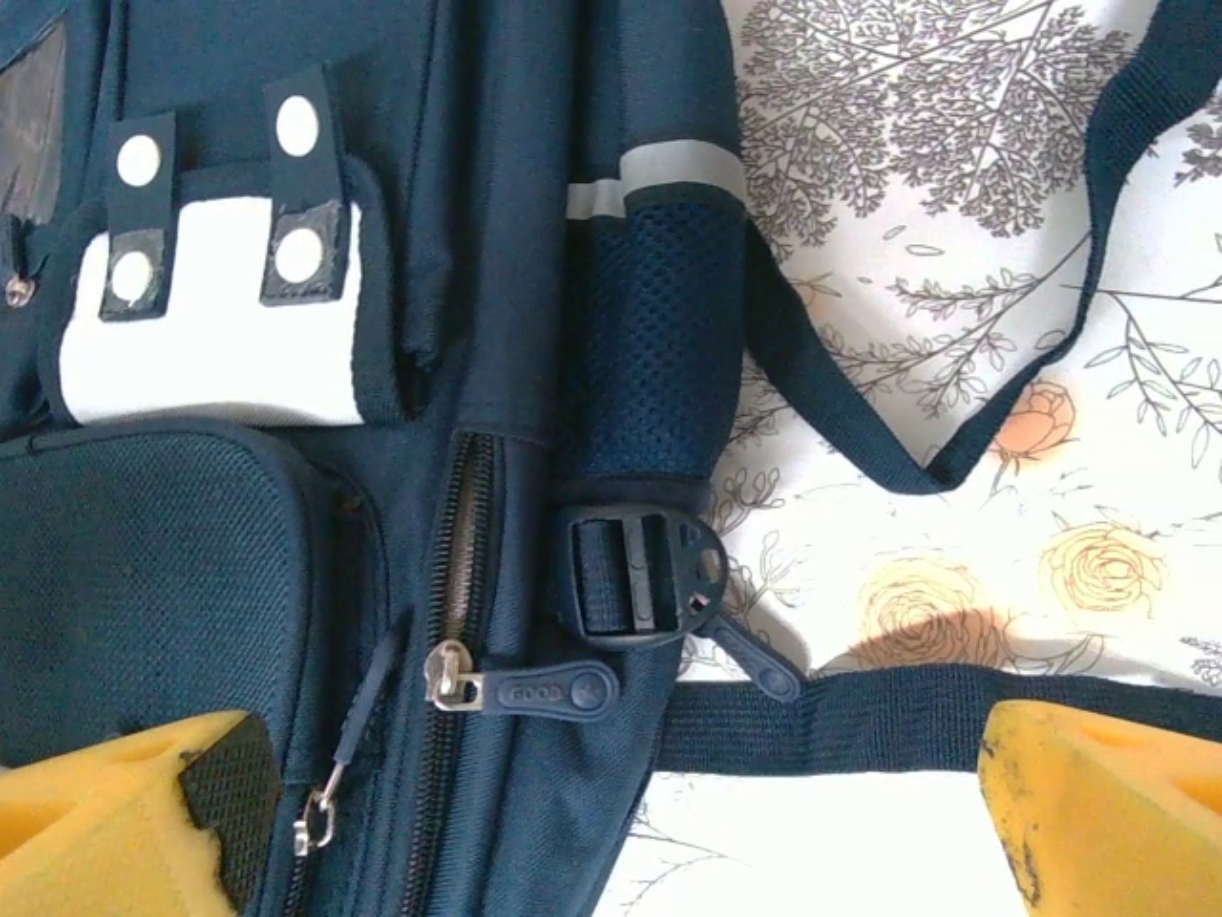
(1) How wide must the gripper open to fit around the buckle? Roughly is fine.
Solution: 4cm
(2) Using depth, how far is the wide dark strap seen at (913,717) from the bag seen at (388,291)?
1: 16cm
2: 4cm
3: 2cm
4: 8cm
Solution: 1
